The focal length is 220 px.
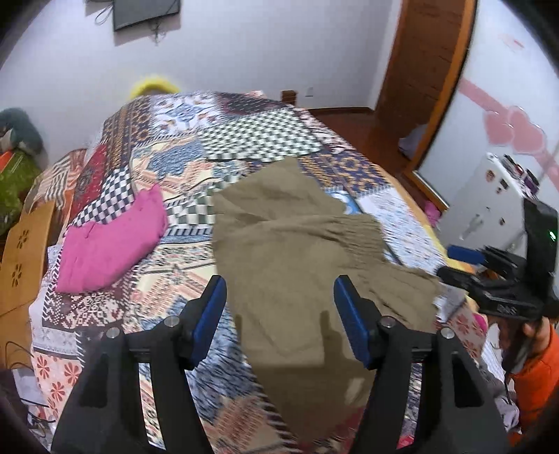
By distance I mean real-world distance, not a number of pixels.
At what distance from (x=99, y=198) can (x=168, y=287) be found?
1.053 ft

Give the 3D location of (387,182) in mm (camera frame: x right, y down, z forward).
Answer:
(220, -86, 399)

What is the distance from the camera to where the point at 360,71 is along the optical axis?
5.212 feet

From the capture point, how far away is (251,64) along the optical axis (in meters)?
1.182

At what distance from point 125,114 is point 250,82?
112.0 centimetres

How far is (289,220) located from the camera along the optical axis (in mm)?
240

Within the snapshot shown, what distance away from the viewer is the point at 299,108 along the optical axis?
22.11 inches

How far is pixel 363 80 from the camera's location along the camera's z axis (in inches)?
66.76

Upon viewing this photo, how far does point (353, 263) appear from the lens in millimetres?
210

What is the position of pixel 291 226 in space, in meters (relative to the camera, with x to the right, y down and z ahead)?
(0.012, 0.002, 0.234)

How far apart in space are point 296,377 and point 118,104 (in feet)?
5.090

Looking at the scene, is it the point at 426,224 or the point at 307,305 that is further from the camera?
the point at 426,224

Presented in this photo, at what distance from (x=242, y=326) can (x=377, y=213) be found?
298 mm

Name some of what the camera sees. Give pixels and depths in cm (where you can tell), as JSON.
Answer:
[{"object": "patchwork bedspread", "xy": [252, 136], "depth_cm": 48.4}, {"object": "folded pink garment", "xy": [111, 241], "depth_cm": 28.3}, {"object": "white cabinet", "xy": [488, 195]}]

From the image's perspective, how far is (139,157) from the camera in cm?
39.8

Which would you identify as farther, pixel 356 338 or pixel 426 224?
pixel 426 224

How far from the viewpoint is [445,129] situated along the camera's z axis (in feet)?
2.982

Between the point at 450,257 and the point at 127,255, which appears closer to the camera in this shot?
the point at 450,257
